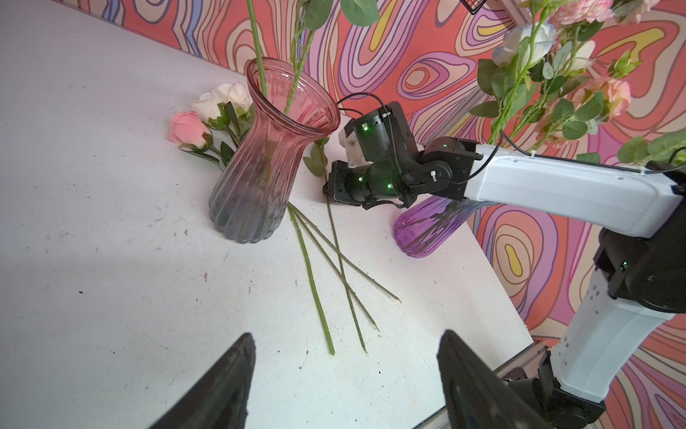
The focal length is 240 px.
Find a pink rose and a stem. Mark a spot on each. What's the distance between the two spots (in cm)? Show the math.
Pink rose: pixel (187, 127), depth: about 36.5 cm
Stem: pixel (313, 295), depth: about 37.2 cm
Offset in the image plane: about 30.9 cm
Depth offset = 37.2 - 36.5 = 0.7 cm
Distance = sqrt(offset in the image plane^2 + depth offset^2) = sqrt(30.9^2 + 0.7^2) = 30.9 cm
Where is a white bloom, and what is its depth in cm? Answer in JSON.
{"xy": [503, 52], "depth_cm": 39.0}
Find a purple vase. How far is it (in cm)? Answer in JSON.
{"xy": [430, 222], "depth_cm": 50.5}
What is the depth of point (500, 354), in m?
0.543
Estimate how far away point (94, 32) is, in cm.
41.2
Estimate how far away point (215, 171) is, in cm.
39.6
